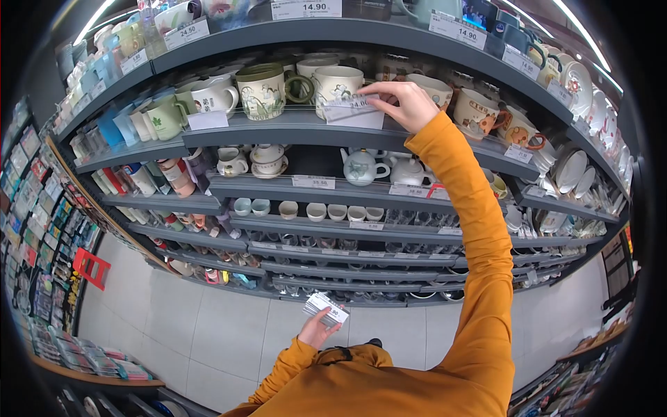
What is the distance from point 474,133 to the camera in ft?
1.113

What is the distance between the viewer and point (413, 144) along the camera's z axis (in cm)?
28.6

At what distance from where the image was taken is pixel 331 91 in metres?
0.317

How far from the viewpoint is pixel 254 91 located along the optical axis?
32.4 cm

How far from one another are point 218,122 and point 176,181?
0.391 m

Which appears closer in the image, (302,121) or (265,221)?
(302,121)

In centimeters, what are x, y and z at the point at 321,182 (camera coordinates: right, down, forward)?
(-0.1, -7.1, 49.4)

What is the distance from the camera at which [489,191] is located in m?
0.247

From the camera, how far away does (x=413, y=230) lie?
2.087ft

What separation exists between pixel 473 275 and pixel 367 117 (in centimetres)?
32.9

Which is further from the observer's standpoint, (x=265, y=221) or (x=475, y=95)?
(x=265, y=221)

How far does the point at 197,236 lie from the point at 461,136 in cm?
104.8

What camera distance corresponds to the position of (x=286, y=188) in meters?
0.521

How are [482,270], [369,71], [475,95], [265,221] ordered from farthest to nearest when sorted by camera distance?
[265,221]
[369,71]
[475,95]
[482,270]

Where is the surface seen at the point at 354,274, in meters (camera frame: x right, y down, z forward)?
(0.154, 0.288, 0.971)

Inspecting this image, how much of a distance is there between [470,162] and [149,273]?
2493 mm

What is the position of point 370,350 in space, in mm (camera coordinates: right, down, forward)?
(153, 434, 561)

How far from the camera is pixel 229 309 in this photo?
4.584ft

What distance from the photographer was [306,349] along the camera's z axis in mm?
392

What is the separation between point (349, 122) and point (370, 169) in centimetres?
14.7

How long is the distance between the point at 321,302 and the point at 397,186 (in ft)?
1.092

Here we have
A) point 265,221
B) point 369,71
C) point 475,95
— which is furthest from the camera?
point 265,221

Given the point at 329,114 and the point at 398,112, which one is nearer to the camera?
the point at 398,112
